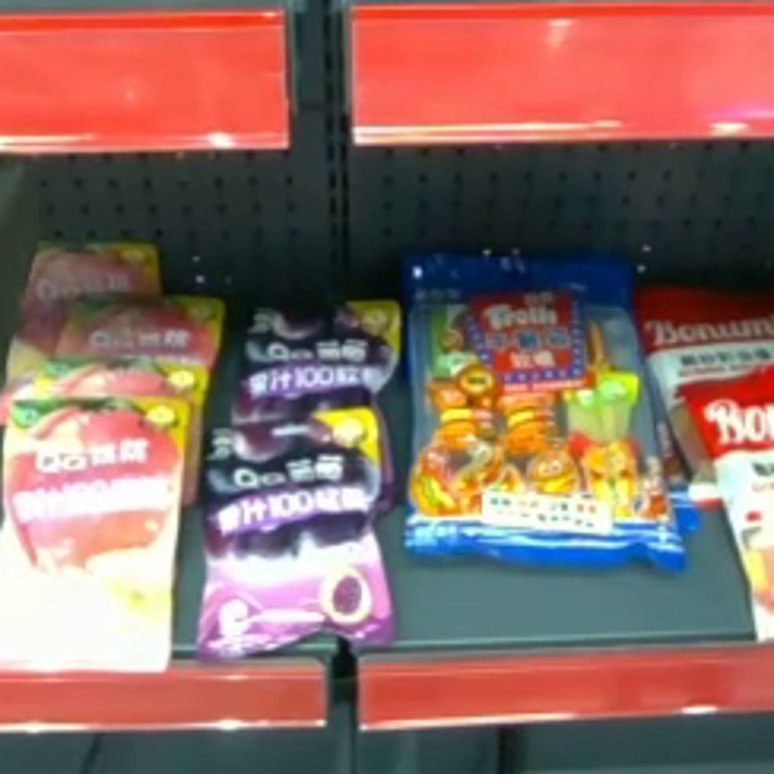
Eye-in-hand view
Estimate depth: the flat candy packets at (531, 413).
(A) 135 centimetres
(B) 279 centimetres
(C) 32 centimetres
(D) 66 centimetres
D
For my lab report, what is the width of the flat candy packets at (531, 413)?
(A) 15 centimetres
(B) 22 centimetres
A
